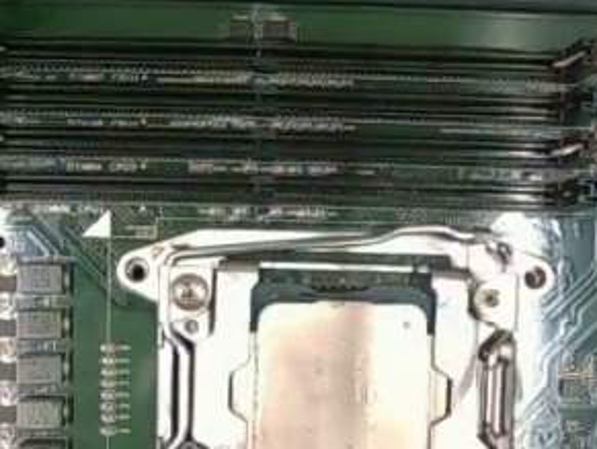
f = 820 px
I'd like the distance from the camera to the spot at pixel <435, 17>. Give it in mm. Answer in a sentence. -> The depth of the spot at pixel <435, 17> is 202 mm.
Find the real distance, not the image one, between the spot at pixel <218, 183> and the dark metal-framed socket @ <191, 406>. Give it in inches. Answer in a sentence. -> The distance of the spot at pixel <218, 183> from the dark metal-framed socket @ <191, 406> is about 2.1 in.
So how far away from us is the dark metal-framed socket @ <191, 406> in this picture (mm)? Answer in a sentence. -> The dark metal-framed socket @ <191, 406> lies at roughly 184 mm from the camera.
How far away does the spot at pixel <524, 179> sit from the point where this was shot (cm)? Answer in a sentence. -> In this image, the depth of the spot at pixel <524, 179> is roughly 20.1 cm.
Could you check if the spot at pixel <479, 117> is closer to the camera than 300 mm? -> yes
